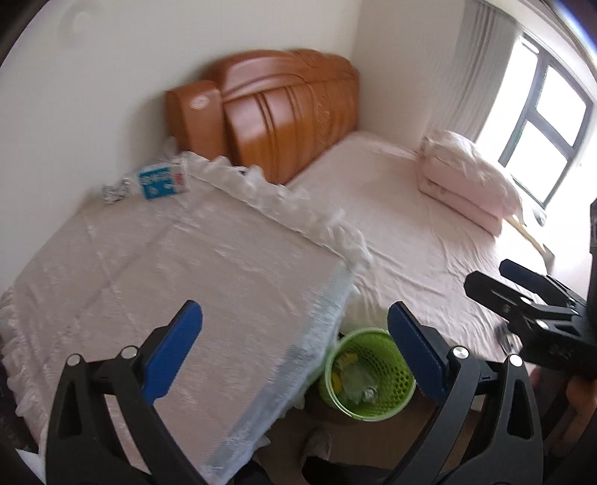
Looking at point (x=351, y=78) and point (x=239, y=287), what sits nearer the lens is point (x=239, y=287).
Relative to the camera, point (x=146, y=320) sits at a depth of ten inches.
Point (x=134, y=203) is at a depth of sixteen inches.
Looking at point (x=253, y=205) and point (x=381, y=63), what sits nearer the lens is point (x=253, y=205).
